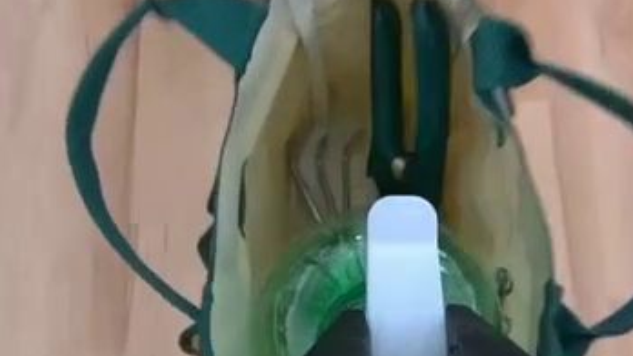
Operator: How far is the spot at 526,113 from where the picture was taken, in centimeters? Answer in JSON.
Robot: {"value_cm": 36.7}
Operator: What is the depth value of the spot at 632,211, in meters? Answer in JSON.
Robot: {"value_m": 0.348}
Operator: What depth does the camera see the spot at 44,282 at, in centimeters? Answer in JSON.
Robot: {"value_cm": 33.7}
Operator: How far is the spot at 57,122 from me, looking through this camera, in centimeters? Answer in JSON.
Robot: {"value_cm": 36.6}
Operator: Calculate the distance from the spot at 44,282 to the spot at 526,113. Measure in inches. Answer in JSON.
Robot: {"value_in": 12.0}
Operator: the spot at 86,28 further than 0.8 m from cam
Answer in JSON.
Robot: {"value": false}
